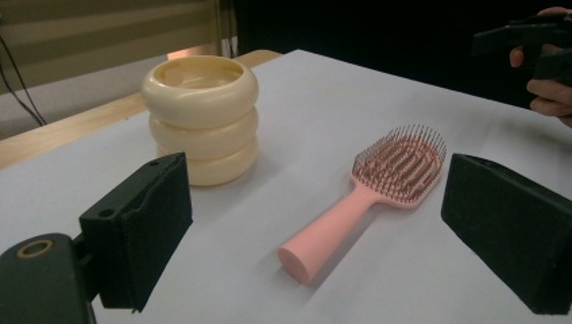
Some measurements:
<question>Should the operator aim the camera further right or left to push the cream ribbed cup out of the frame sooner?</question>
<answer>Right</answer>
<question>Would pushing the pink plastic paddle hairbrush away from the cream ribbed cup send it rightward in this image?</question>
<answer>Yes</answer>
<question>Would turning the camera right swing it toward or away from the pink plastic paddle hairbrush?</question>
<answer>Toward</answer>
